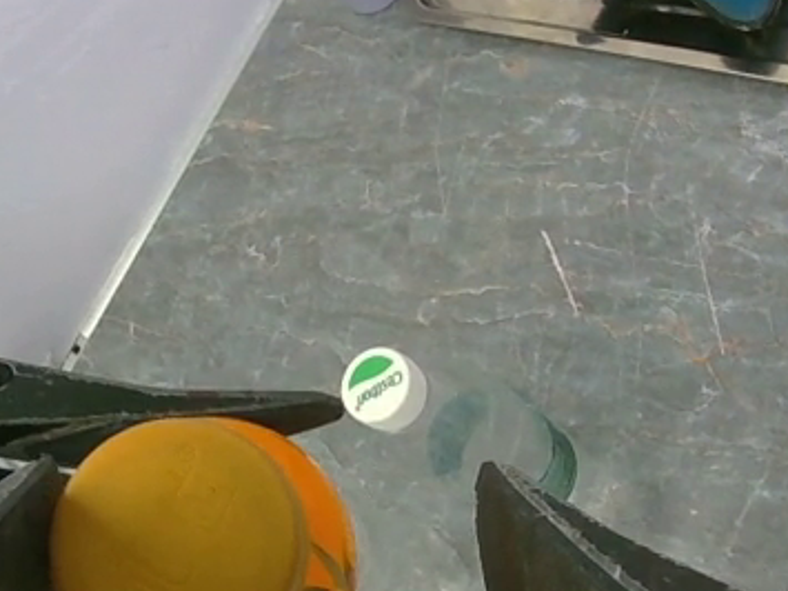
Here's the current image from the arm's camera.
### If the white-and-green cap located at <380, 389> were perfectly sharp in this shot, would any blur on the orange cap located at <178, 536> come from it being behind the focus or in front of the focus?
In front of the focus.

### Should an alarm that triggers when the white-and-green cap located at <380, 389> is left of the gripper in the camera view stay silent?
Yes.

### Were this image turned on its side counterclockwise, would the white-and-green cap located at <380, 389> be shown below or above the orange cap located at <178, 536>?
Above.

